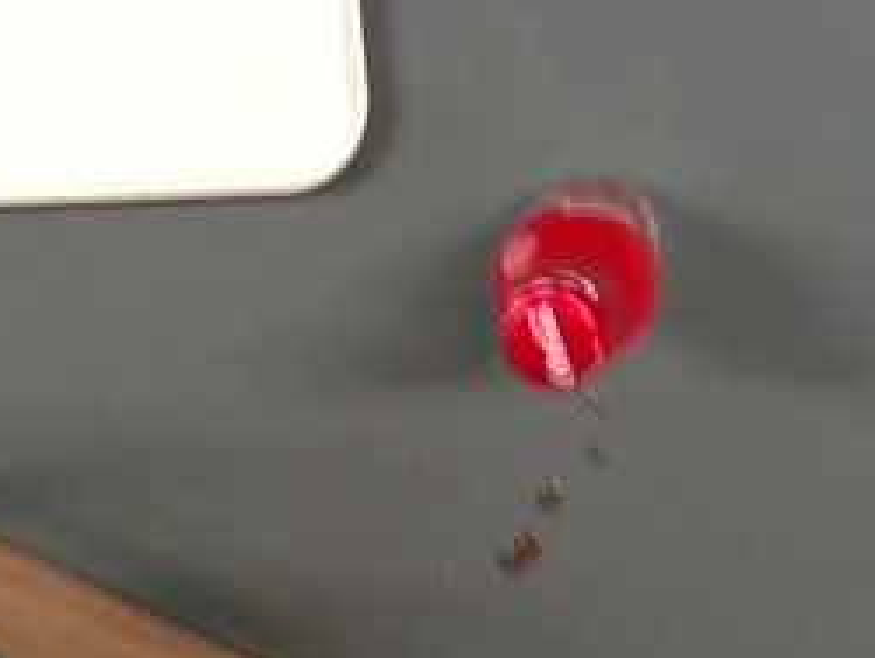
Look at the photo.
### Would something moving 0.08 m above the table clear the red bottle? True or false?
false

